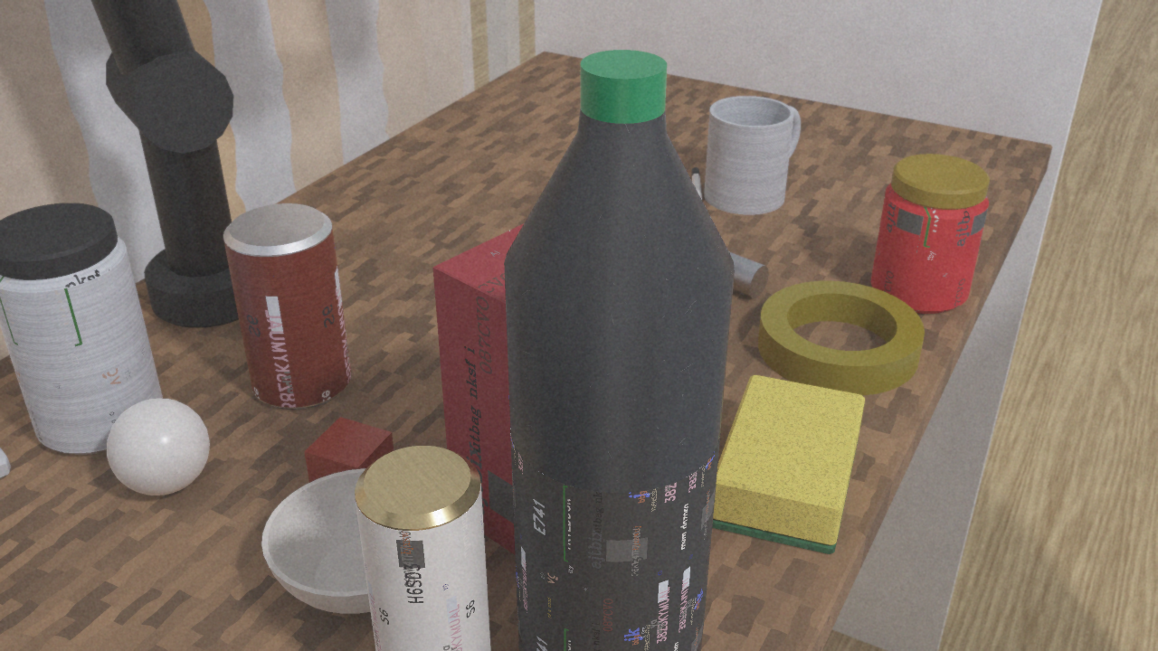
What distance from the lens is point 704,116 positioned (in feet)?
3.842

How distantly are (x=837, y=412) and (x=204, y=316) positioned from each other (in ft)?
1.485

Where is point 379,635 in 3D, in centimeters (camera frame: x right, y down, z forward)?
(-8.9, 13.8, 49.9)

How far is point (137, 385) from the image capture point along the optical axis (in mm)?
690

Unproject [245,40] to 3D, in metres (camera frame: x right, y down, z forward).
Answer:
(-0.319, -0.273, 1.072)

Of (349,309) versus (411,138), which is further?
(411,138)

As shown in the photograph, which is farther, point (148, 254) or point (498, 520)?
point (148, 254)

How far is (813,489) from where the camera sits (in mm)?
616

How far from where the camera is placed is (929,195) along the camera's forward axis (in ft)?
2.586

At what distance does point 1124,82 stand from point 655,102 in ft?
11.503

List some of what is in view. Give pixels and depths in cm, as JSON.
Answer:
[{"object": "ball", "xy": [157, 447], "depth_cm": 63.2}, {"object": "sponge", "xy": [788, 464], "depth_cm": 63.4}]

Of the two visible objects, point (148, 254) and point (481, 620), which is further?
point (148, 254)

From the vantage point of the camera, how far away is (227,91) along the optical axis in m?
0.751

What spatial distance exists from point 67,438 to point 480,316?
30.3 cm

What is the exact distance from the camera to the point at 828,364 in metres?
0.742

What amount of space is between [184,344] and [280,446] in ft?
0.491

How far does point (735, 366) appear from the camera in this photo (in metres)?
0.780

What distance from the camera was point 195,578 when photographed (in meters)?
0.608
